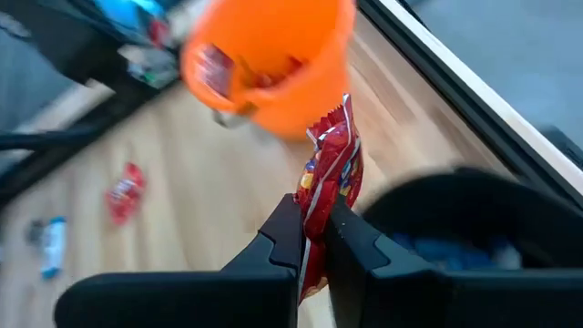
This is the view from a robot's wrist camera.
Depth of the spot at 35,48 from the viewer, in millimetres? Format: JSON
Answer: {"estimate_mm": 379}
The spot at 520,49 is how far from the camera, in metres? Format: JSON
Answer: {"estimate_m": 1.126}
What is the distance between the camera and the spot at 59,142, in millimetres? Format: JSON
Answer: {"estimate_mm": 502}
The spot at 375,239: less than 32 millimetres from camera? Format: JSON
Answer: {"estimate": false}
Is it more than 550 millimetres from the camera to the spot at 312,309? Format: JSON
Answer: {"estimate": false}
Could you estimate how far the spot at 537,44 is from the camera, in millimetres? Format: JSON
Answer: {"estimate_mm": 1110}
